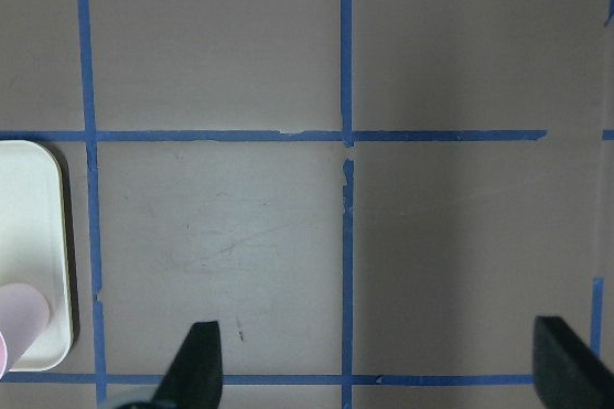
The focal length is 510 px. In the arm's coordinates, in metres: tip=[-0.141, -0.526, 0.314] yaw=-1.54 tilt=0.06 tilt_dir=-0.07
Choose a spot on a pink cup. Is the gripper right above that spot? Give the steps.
Pink cup: at (7, 333)
Where the gripper would land: (349, 189)
Offset right in the image ~ -0.283 m
Offset up in the image ~ -0.103 m
Image right, in the arm's axes = (cos(yaw), sin(yaw)) = (cos(-1.54), sin(-1.54)) = (0.031, -1.000)
Image up, in the arm's axes = (-sin(yaw), cos(yaw)) = (1.000, 0.031)
Move = offset right * image right + offset up * image up = -0.283 * (0.031, -1.000) + (-0.103) * (1.000, 0.031) = (-0.112, 0.280) m
New position = tip + move = (-0.141, -0.526) + (-0.112, 0.280) = (-0.253, -0.246) m
Length of the move = sqrt((-0.112)**2 + 0.280**2) = 0.302 m
Lined up (within 0.02 m)? 0.302 >= 0.02, so no
